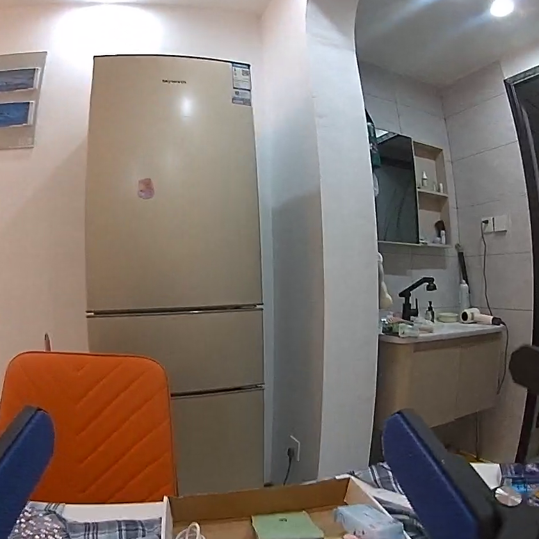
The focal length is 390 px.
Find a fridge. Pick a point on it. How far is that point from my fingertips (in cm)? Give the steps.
Where the fingertips would meet: pixel (214, 398), depth ≈ 13.1 cm
Fridge: pixel (173, 210), depth ≈ 111.4 cm
Forward = object depth - fingertip depth = 111.4 - 13.1 = 98.3 cm
Right of the fingertips ≈ -12.2 cm
Down from the fingertips ≈ -28.1 cm
Straight-line distance = √(forward² + right² + down²) = √(98.3² + (-12.2)² + (-28.1)²) = 103.0 cm
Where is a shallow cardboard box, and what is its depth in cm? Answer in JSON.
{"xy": [223, 514], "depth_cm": 43.0}
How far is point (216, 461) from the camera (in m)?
1.15
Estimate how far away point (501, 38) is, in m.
1.34
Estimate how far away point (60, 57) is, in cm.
148.0
